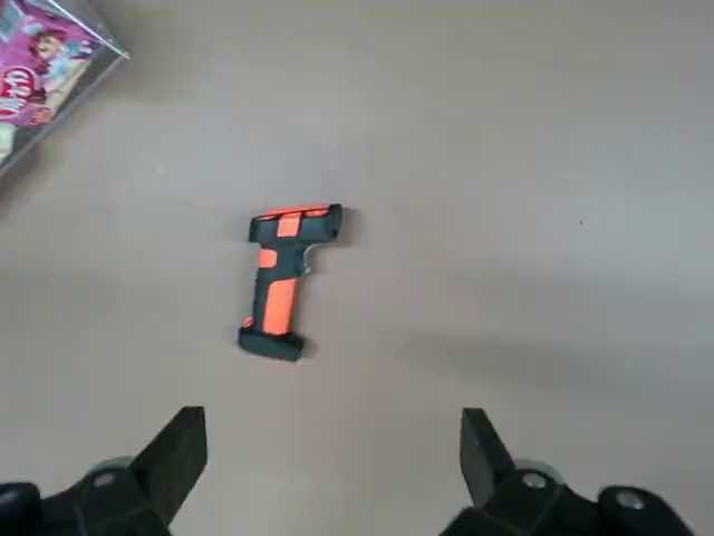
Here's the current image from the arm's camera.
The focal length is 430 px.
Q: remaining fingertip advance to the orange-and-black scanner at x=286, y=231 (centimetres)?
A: 31.5 cm ahead.
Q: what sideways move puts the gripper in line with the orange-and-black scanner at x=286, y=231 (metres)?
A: 0.075 m to the left or so.
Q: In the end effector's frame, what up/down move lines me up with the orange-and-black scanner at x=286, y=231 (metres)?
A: It's 0.056 m up in the gripper's frame.
